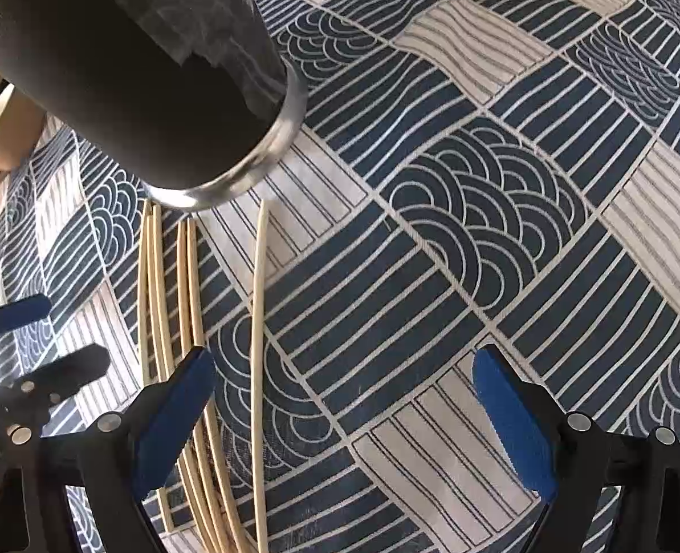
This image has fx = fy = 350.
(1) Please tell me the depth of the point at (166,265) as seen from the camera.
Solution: Estimated at 170 mm.
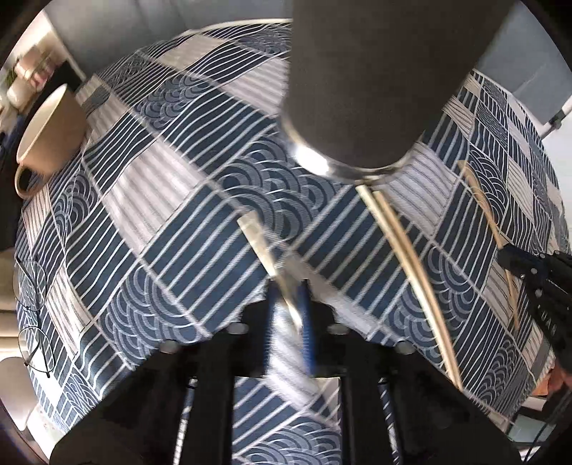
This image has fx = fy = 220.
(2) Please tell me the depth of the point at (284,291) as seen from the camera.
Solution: Estimated at 118 mm.
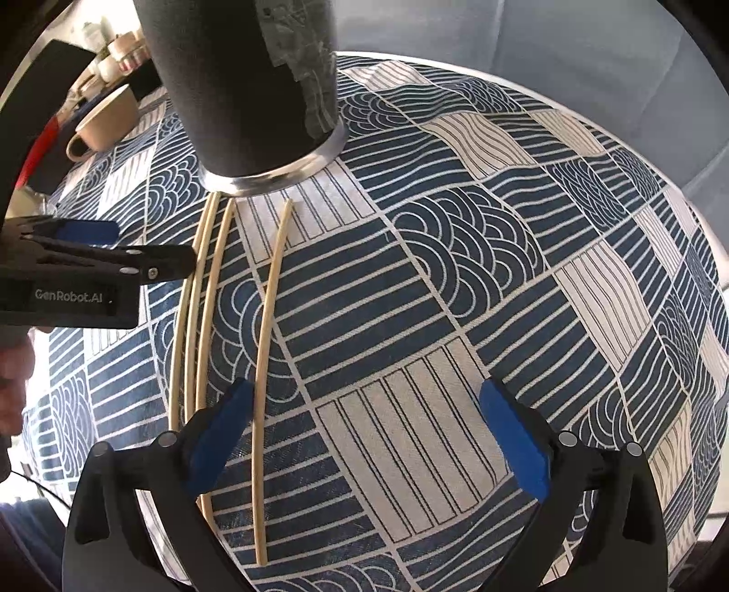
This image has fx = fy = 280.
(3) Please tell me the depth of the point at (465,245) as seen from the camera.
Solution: Estimated at 139 mm.
